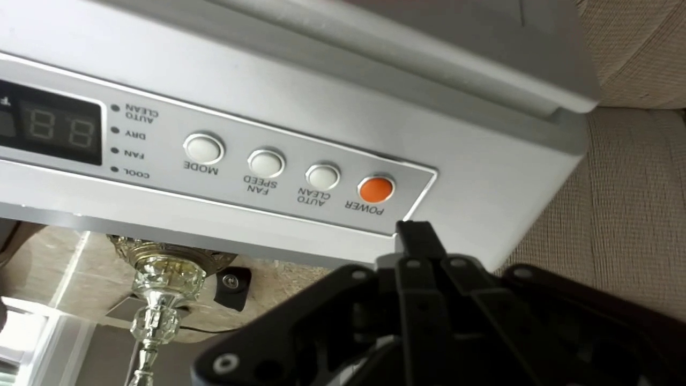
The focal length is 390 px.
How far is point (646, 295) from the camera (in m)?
0.599
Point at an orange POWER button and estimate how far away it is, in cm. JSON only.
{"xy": [375, 190], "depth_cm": 18.3}
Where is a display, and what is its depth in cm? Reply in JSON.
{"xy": [53, 125], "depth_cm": 14.6}
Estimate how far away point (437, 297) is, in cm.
10.1
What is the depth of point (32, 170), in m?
0.158
